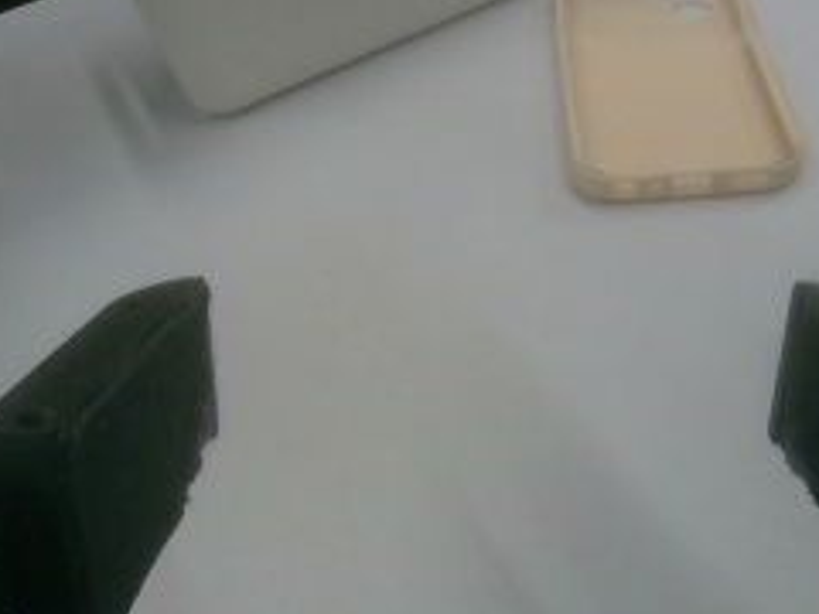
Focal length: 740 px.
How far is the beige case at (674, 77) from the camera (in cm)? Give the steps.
Physical size: about 8.3 cm
Opposite edges: (566, 89), (769, 67)
Size in the image = sqrt((769 - 566)^2 + (89 - 67)^2) = 204 px
Distance from the camera = focal length * physical size / size in the image = 740 * 8.3 / 204 = 30.1 cm
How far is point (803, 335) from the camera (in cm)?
9.1
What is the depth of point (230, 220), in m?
0.301
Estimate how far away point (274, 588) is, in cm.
19.7
